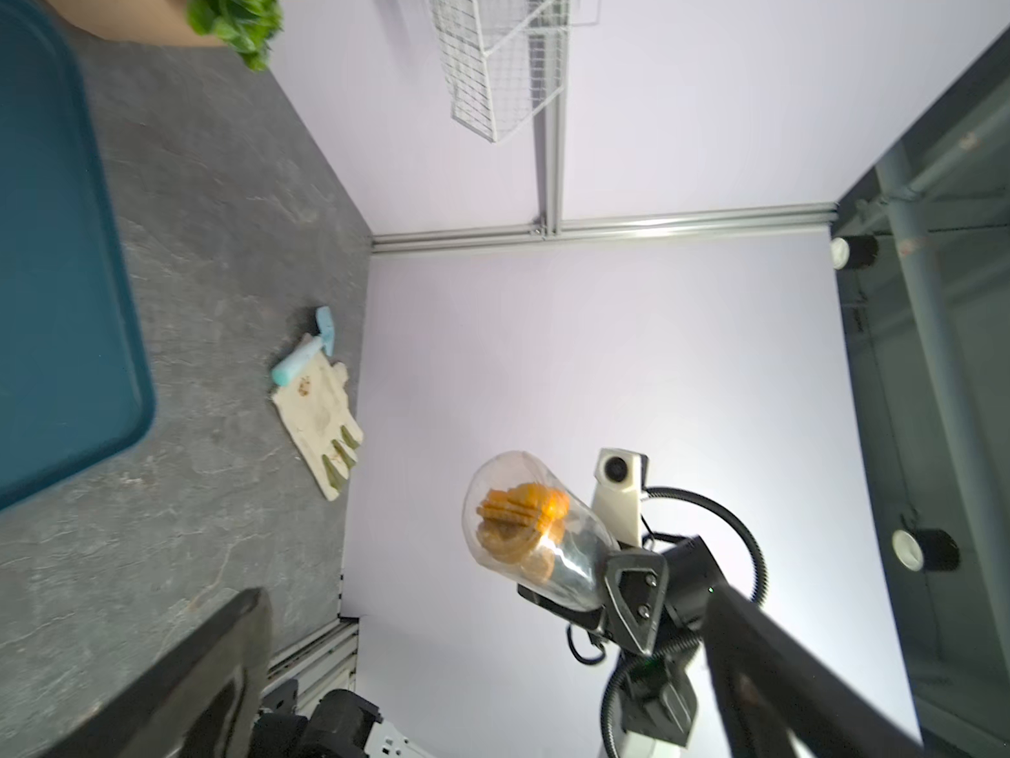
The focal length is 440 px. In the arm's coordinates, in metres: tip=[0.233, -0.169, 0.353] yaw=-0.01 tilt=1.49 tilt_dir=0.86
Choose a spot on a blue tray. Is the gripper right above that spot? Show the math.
Blue tray: pixel (3, 388)
Where the gripper would land: left of the picture
Gap right in the picture ≈ 0.114 m
Gap up in the picture ≈ 0.106 m
Picture right, in the arm's axes = (cos(yaw), sin(yaw)) = (cos(-0.01), sin(-0.01)) = (1.000, -0.010)
Picture up, in the arm's axes = (-sin(yaw), cos(yaw)) = (0.010, 1.000)
Move = gap right × picture right + gap up × picture up = 0.114 × (1.000, -0.010) + 0.106 × (0.010, 1.000) = (0.115, 0.105) m
Target = tip + move = (0.233, -0.169) + (0.115, 0.105) = (0.348, -0.064) m
Distance to move = √(0.115² + 0.105²) = 0.156 m
Lined up (within 0.02 m)? 0.156 ≥ 0.02, so no
